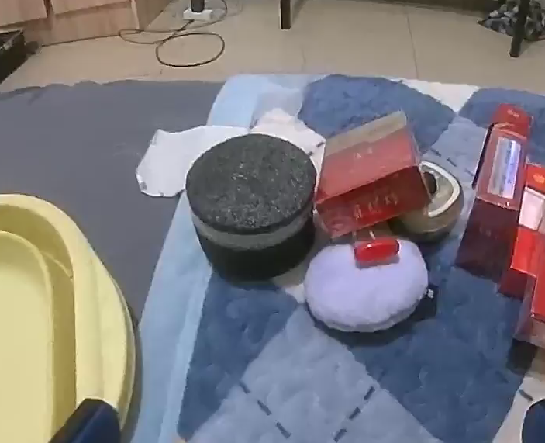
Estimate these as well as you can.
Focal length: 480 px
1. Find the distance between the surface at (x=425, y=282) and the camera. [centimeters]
22.5 centimeters
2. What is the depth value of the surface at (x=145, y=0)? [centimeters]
167.9 centimeters
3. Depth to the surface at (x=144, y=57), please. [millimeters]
1529 millimeters
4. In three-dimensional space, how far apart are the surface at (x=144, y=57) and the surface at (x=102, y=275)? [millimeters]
1461 millimeters
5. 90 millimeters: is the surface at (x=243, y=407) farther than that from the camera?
yes
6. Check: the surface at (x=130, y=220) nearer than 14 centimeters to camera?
no
